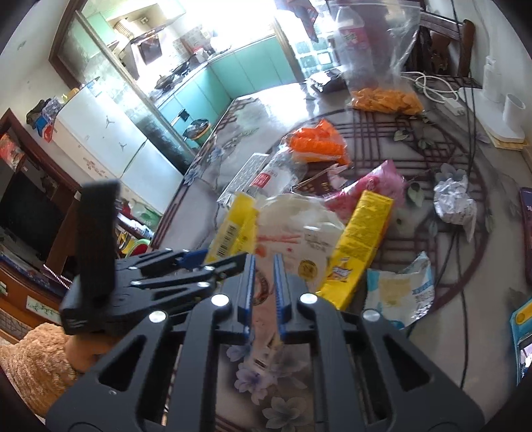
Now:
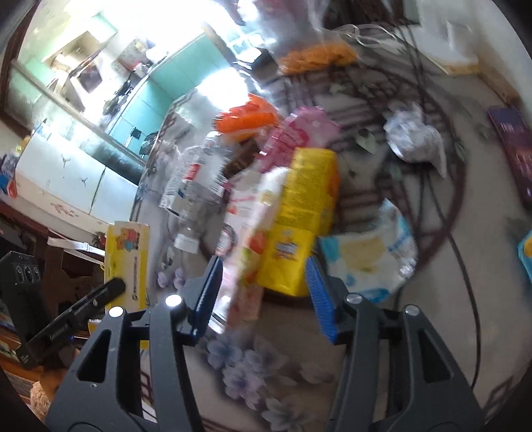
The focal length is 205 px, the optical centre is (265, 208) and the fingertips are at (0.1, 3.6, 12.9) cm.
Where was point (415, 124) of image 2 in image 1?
[460, 193]
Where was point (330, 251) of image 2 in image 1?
[371, 281]
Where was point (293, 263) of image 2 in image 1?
[344, 284]
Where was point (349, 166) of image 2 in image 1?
[398, 214]
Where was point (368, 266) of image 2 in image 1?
[395, 300]
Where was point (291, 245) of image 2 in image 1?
[345, 270]
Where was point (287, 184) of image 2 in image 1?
[352, 219]
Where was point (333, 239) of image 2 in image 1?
[377, 273]
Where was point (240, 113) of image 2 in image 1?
[313, 137]
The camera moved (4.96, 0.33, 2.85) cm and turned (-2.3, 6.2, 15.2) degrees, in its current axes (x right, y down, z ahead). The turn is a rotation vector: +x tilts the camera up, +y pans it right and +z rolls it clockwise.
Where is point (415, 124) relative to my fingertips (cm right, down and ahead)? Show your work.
Match in image 1: (460, 193)
Lens distortion: too large to triangulate
Depth by eye ≈ 15.7 cm
Right of the camera ≈ 15.6 cm
Down from the camera ≈ -8.8 cm
Offset = (right, down, depth) - fingertips = (15.6, -8.8, 15.7) - (0.1, 3.6, 12.9) = (15.5, -12.4, 2.8) cm
Between the fingers? no
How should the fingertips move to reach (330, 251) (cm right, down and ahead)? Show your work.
Match in image 1: (371, 281)
Lens distortion: too large to triangulate
Depth by eye ≈ 16.9 cm
Right of the camera ≈ 5.7 cm
Down from the camera ≈ 3.7 cm
Offset = (right, down, depth) - fingertips = (5.7, 3.7, 16.9) - (0.1, 3.6, 12.9) = (5.6, 0.1, 4.0) cm
Between the fingers? no
